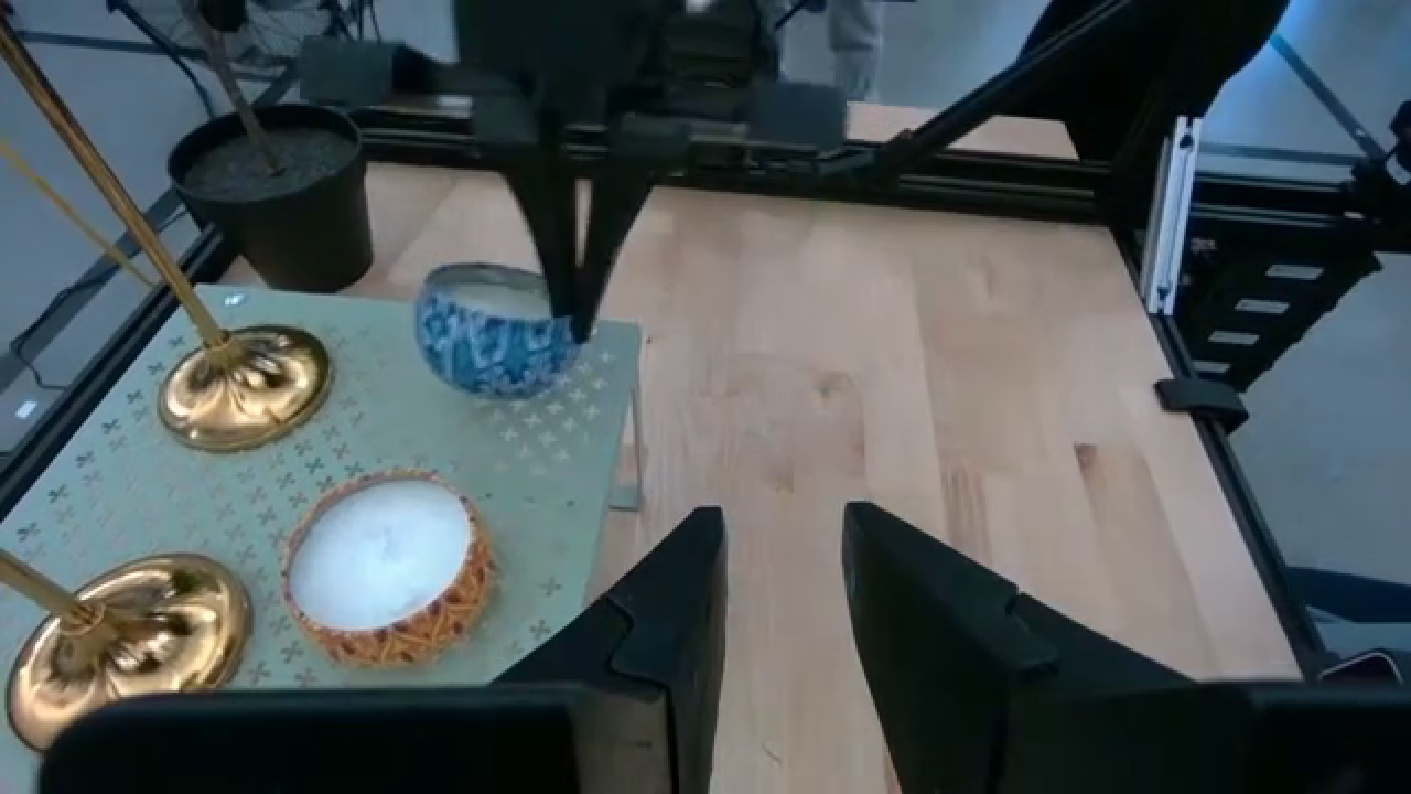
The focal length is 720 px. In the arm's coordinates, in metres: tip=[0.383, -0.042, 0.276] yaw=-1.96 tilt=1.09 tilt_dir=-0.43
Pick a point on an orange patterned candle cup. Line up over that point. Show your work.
Orange patterned candle cup: at (389, 561)
Going straight down, the gripper lands: below the image
Offset right in the image ≈ -0.103 m
Offset up in the image ≈ 0.053 m
Image right, in the arm's axes = (cos(yaw), sin(yaw)) = (cos(-1.96), sin(-1.96)) = (-0.379, -0.925)
Image up, in the arm's axes = (-sin(yaw), cos(yaw)) = (0.925, -0.379)
Move = offset right * image right + offset up * image up = -0.103 * (-0.379, -0.925) + 0.053 * (0.925, -0.379) = (0.088, 0.075) m
New position = tip + move = (0.383, -0.042) + (0.088, 0.075) = (0.471, 0.033) m
Distance to move = sqrt(0.088^2 + 0.075^2) = 0.116 m
Lined up already (within 0.02 m)? 0.116 >= 0.02, so no
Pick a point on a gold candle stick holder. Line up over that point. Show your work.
Gold candle stick holder: at (248, 387)
Going straight down, the gripper lands: below the image
Offset right in the image ≈ -0.188 m
Offset up in the image ≈ 0.137 m
Image right, in the arm's axes = (cos(yaw), sin(yaw)) = (cos(-1.96), sin(-1.96)) = (-0.379, -0.925)
Image up, in the arm's axes = (-sin(yaw), cos(yaw)) = (0.925, -0.379)
Move = offset right * image right + offset up * image up = -0.188 * (-0.379, -0.925) + 0.137 * (0.925, -0.379) = (0.198, 0.122) m
New position = tip + move = (0.383, -0.042) + (0.198, 0.122) = (0.581, 0.080) m
Distance to move = sqrt(0.198^2 + 0.122^2) = 0.233 m
Lined up already (within 0.02 m)? 0.233 >= 0.02, so no
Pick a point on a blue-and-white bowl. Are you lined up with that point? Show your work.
Blue-and-white bowl: at (497, 345)
Going straight down, the gripper lands: below the image
Offset right in the image ≈ -0.081 m
Offset up in the image ≈ 0.126 m
Image right, in the arm's axes = (cos(yaw), sin(yaw)) = (cos(-1.96), sin(-1.96)) = (-0.379, -0.925)
Image up, in the arm's axes = (-sin(yaw), cos(yaw)) = (0.925, -0.379)
Move = offset right * image right + offset up * image up = -0.081 * (-0.379, -0.925) + 0.126 * (0.925, -0.379) = (0.147, 0.027) m
New position = tip + move = (0.383, -0.042) + (0.147, 0.027) = (0.530, -0.015) m
Distance to move = sqrt(0.147^2 + 0.027^2) = 0.149 m
Lined up (within 0.02 m)? 0.149 >= 0.02, so no
